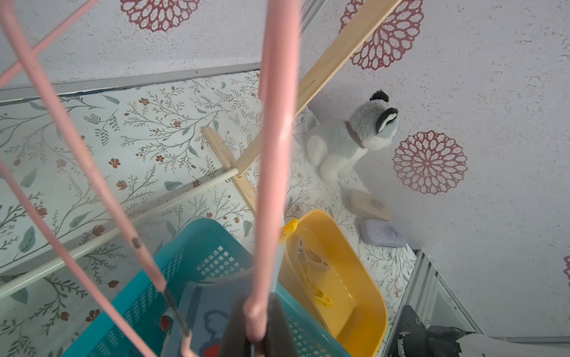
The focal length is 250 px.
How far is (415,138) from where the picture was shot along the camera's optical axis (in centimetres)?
71.6

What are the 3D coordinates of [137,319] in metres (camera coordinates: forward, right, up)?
(0.305, -0.187, -0.167)

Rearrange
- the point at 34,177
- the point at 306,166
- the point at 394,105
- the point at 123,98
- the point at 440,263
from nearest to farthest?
the point at 34,177 → the point at 123,98 → the point at 306,166 → the point at 394,105 → the point at 440,263

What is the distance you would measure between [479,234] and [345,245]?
420 millimetres

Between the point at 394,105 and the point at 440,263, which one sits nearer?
the point at 394,105

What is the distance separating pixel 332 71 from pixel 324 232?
33.1 cm

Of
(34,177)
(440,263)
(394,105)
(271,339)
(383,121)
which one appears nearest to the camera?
(271,339)

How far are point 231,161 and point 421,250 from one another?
65.6 cm

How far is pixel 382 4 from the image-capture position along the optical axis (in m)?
0.262

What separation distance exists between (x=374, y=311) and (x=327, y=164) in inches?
12.72

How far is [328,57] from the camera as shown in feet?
1.056

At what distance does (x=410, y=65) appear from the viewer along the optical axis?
66.0 cm

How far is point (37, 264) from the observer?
28.2 cm

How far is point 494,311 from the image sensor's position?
0.757 meters

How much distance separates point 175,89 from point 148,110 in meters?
0.085

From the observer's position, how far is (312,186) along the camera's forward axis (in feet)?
2.080

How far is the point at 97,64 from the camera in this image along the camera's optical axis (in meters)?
0.424

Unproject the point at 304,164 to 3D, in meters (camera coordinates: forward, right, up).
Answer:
(0.650, 0.046, 0.036)

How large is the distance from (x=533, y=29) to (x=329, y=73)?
495mm

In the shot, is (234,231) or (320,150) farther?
(320,150)

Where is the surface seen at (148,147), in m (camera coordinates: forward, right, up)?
(0.425, -0.248, 0.052)

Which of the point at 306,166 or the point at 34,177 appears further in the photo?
the point at 306,166

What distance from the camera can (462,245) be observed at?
0.743 metres
